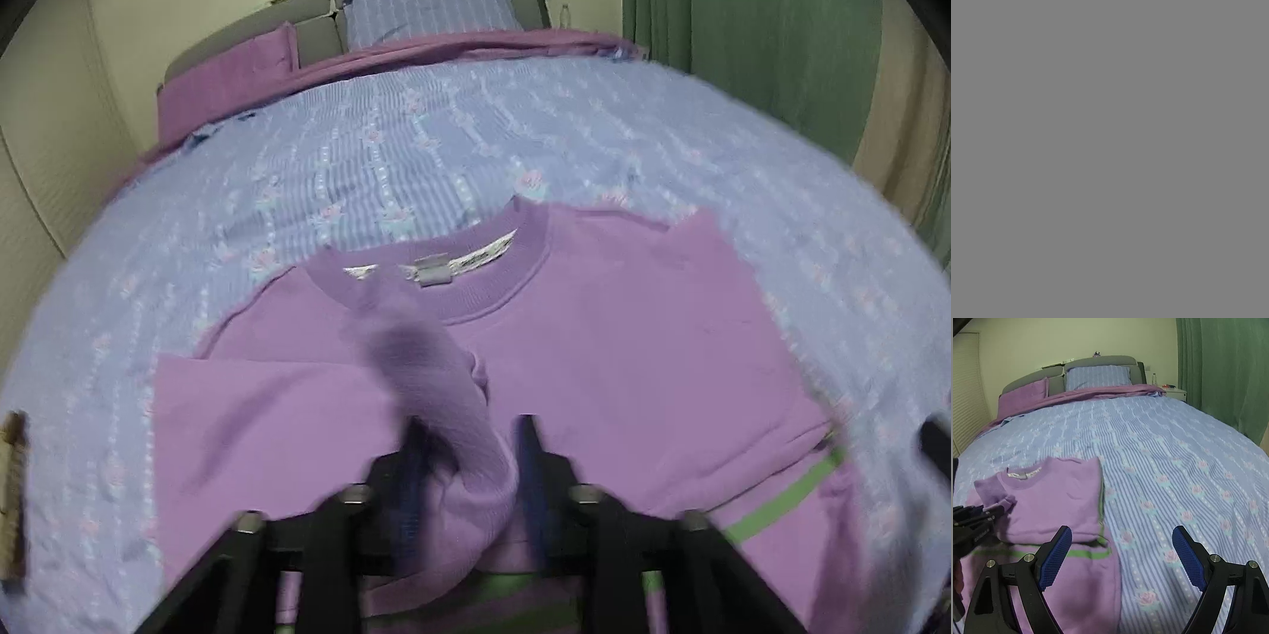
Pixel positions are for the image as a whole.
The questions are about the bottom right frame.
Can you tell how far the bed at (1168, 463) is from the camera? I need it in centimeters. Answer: 28.6 centimeters
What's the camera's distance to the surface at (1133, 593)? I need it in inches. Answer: 5.3 inches
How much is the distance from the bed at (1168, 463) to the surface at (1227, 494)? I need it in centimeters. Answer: 13.4 centimeters
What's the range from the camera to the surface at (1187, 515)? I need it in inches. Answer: 7.9 inches
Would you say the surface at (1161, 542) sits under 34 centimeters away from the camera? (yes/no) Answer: Yes
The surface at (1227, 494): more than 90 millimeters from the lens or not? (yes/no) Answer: Yes
